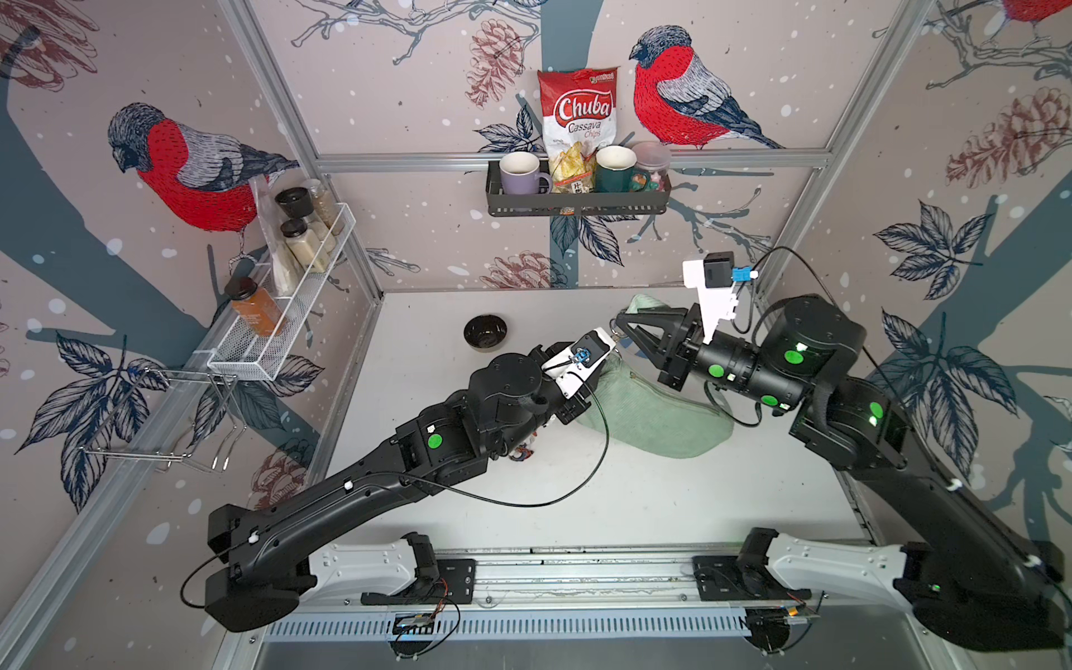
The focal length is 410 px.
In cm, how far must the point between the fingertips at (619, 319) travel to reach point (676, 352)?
8.1
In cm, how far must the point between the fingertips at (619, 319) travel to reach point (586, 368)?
8.2
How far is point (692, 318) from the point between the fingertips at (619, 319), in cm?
8.6
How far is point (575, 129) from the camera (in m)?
0.813
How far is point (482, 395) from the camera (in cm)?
39.0
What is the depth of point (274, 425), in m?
0.838
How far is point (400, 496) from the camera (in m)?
0.411
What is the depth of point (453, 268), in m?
1.227
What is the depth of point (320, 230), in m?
0.845
